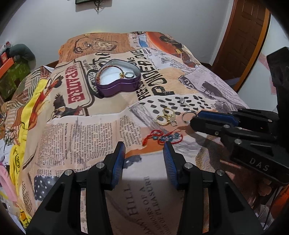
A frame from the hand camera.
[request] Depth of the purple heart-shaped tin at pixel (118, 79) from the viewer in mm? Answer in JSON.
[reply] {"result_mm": 208}
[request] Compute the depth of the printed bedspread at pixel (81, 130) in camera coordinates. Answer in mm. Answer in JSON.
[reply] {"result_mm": 156}
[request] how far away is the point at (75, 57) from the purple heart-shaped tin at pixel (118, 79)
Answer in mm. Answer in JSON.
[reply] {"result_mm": 332}
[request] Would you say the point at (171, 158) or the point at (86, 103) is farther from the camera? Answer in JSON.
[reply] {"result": "point at (86, 103)"}
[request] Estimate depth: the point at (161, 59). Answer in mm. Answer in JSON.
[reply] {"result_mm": 323}
